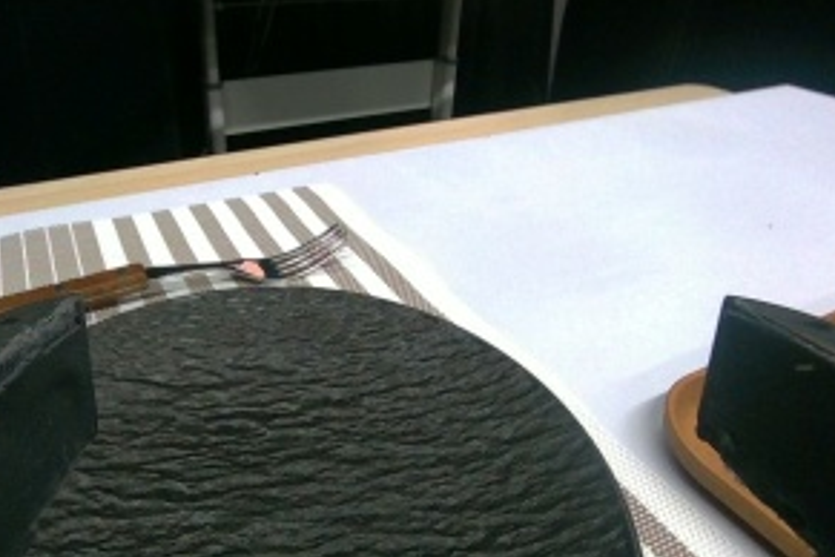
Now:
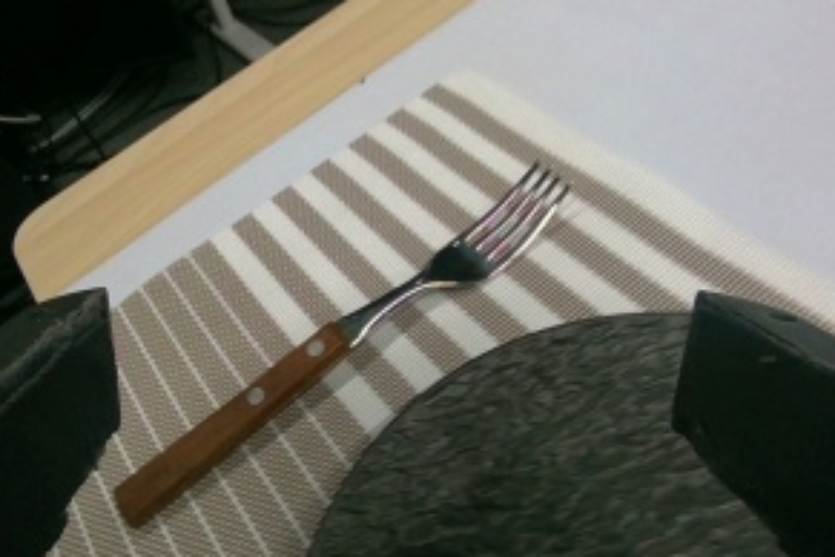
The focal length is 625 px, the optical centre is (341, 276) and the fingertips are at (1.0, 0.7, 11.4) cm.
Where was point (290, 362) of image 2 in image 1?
[96, 277]
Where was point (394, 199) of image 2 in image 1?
[234, 229]
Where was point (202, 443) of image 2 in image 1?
[2, 305]
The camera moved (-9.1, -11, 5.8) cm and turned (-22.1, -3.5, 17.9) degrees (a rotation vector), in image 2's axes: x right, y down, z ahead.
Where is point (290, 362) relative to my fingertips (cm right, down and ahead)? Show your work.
Same point in image 1: (96, 277)
Lens distortion: small
Without the rotation = (96, 277) rotated by (22.1, 3.5, -17.9) degrees = (101, 106)
Parallax in y = 106 - 362 = -256 px
Pixels from centre = 106 - 276 = -170 px
Depth = (focal length × move down - pixels from centre × move ahead) / parallax = (625 × (-11) - (-170) × 5.8) / (-256) = (-6875 - (-986)) / (-256) = -5889 / (-256) = 23.0 cm
Right of the camera = (x - centre x) × depth / focal length = (290 - 341) × 23.0 / 625 = -1.9 cm
Down from the camera = (y - centre y) × depth / focal length = (362 - 276) × 23.0 / 625 = 3.2 cm
From the fingertips = (right, down, depth) - fingertips = (-1.9, 3.2, 23.0) - (1.0, 0.7, 11.4) = (-2.9, 2.5, 11.6) cm
Would closing now pinch that exact spot? no
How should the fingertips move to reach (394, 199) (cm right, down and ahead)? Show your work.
Same point in image 1: (234, 229)
Lens distortion: small
Without the rotation = (234, 229) rotated by (22.1, 3.5, -17.9) degrees = (214, 6)
Parallax in y = 6 - 199 = -193 px
Pixels from centre = 6 - 276 = -270 px
Depth = (focal length × move down - pixels from centre × move ahead) / parallax = (625 × (-11) - (-270) × 5.8) / (-193) = (-6875 - (-1566)) / (-193) = -5309 / (-193) = 27.5 cm
Right of the camera = (x - centre x) × depth / focal length = (394 - 341) × 27.5 / 625 = 2.3 cm
Down from the camera = (y - centre y) × depth / focal length = (199 - 276) × 27.5 / 625 = -3.4 cm
From the fingertips = (right, down, depth) - fingertips = (2.3, -3.4, 27.5) - (1.0, 0.7, 11.4) = (1.3, -4.1, 16.1) cm
Would closing now pinch that exact spot? no
